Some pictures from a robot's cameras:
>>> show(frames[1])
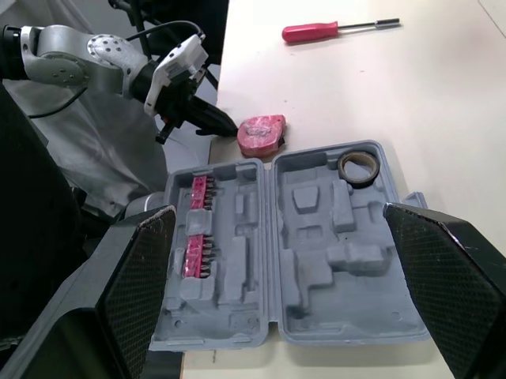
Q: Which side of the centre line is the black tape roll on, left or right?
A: right
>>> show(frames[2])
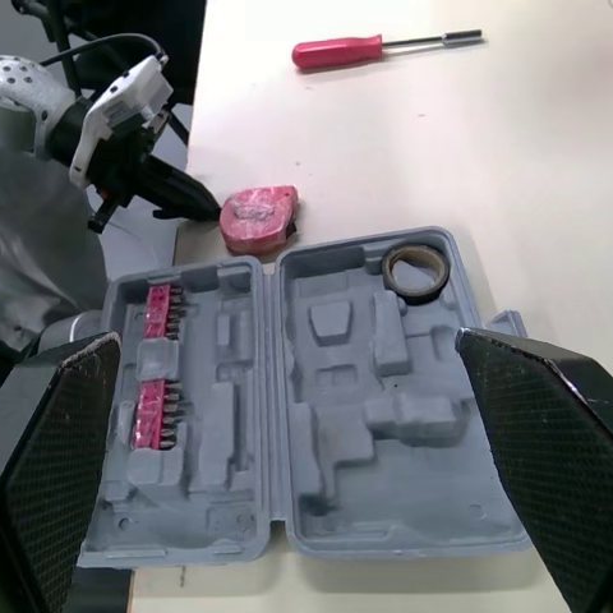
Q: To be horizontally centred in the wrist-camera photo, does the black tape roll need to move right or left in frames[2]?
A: left
